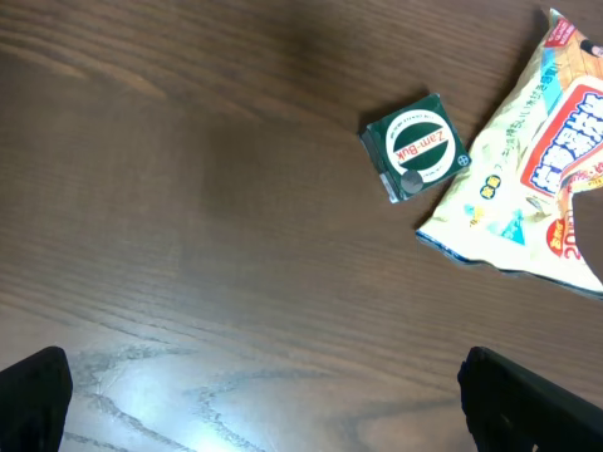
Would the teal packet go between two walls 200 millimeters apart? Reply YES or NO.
YES.

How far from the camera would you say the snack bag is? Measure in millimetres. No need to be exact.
283 millimeters.

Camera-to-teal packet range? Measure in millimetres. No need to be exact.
306 millimeters.

